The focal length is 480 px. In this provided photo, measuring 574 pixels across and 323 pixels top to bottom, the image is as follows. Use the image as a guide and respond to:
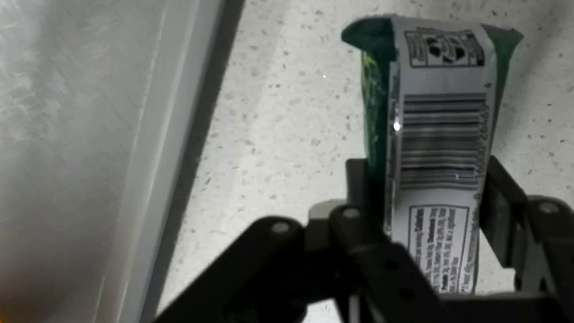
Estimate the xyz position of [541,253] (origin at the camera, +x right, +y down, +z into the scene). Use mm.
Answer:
(53, 19, 97)

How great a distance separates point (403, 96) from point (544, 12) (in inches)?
4.85

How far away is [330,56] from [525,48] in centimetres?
9.2

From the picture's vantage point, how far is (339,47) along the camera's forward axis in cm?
20.7

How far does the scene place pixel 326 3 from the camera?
0.650ft

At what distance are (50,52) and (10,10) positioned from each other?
19 mm

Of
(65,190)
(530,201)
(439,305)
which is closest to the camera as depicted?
(439,305)

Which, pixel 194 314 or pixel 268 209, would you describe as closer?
pixel 194 314

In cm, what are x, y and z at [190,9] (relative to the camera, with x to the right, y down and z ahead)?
(-3.6, -5.7, 18.2)

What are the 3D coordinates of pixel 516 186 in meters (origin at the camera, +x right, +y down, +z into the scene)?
(0.068, 0.008, 0.137)

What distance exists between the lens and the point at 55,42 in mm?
196

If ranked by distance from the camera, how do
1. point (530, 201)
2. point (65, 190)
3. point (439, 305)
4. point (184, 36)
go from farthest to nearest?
point (65, 190) > point (184, 36) > point (530, 201) > point (439, 305)

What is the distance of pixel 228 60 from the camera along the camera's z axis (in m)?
0.206

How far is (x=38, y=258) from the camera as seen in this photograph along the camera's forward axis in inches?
9.42

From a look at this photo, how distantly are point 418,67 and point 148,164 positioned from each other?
0.133m

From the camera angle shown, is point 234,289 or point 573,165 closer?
point 234,289

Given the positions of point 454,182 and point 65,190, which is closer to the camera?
point 454,182

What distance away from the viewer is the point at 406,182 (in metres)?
0.140

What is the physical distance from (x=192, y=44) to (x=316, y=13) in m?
0.053

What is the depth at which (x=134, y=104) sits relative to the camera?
0.209 m

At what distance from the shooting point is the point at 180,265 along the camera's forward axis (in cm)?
24.9

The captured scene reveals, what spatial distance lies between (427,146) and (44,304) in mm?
210

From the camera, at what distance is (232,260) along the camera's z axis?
0.356 feet
